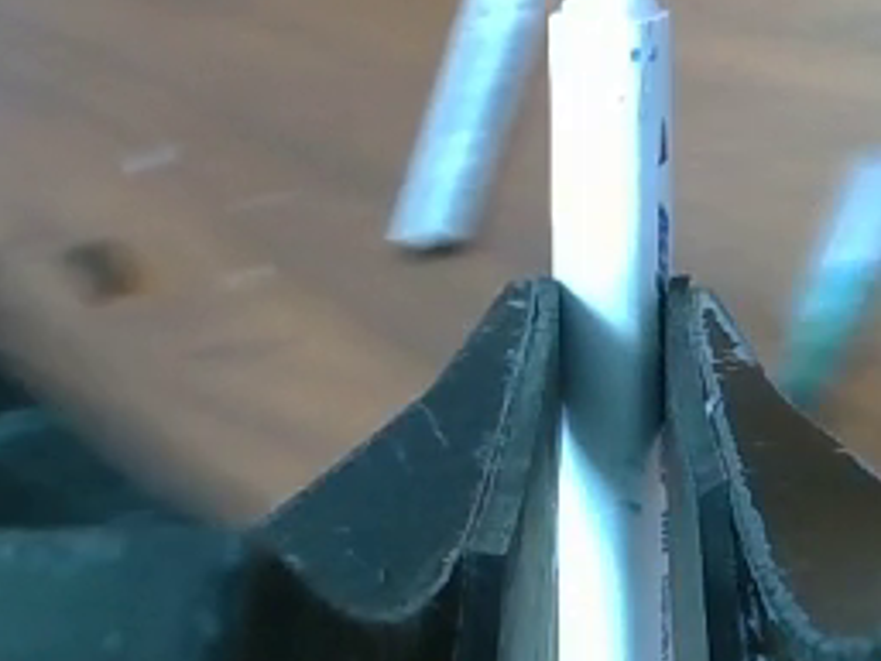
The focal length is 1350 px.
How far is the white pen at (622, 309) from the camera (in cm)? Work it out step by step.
Physical span ~ 1.0 cm
Endpoints: (563, 309), (659, 309)
Span in the image = 659 - 563 = 96 px
Depth = focal length * physical span / span in the image = 1350 * 1.0 / 96 = 14.1 cm
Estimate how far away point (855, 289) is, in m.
0.304
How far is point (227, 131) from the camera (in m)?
0.492
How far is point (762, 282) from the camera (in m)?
0.324
